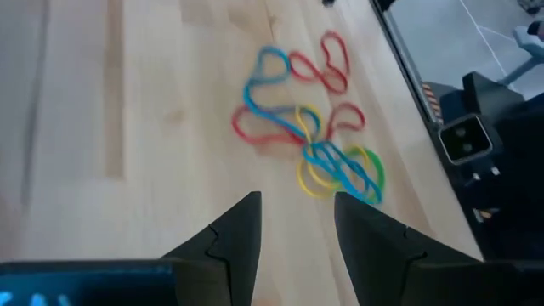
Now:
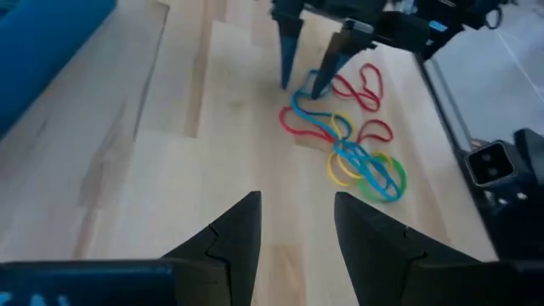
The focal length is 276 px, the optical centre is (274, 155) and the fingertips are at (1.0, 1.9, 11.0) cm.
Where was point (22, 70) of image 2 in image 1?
out of view
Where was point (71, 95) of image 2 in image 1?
out of view
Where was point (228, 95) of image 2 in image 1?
[161, 105]
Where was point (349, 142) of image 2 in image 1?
[319, 142]
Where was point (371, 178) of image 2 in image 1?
[347, 183]
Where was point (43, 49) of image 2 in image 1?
out of view
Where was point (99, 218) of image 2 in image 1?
out of view
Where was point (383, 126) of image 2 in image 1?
[354, 110]
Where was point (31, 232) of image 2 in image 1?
out of view
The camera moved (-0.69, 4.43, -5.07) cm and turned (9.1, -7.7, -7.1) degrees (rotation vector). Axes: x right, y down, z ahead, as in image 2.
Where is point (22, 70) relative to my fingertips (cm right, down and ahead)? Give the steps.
Match in image 1: out of view, so can't triangulate
Depth ≈ 16.0 cm
Right of the camera ≈ -14.8 cm
Down from the camera ≈ -5.0 cm
Offset = (right, down, depth) - fingertips = (-14.8, -5.0, 16.0) - (1.0, 1.9, 11.0) = (-15.8, -6.9, 5.0) cm
If I closed now, would that point be between the fingertips? no
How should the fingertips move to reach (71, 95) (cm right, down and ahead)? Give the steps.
Match in image 1: out of view, so can't triangulate
Depth ≈ 19.8 cm
Right of the camera ≈ -14.7 cm
Down from the camera ≈ -4.4 cm
Offset = (right, down, depth) - fingertips = (-14.7, -4.4, 19.8) - (1.0, 1.9, 11.0) = (-15.7, -6.3, 8.8) cm
If I closed now, would that point be between the fingertips? no
